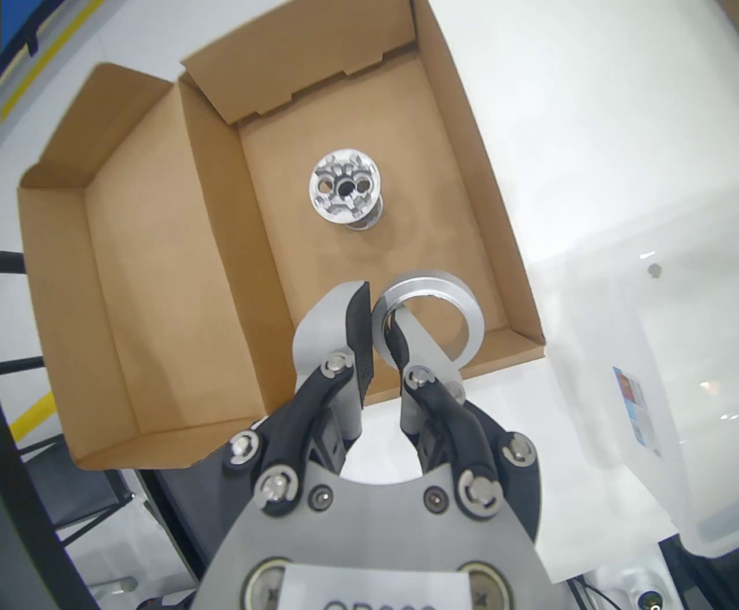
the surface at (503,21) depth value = 22.7 cm.
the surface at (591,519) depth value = 23.8 cm.
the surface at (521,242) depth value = 24.0 cm.
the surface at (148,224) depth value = 26.5 cm.
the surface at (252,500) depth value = 6.2 cm.
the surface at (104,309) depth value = 31.2 cm.
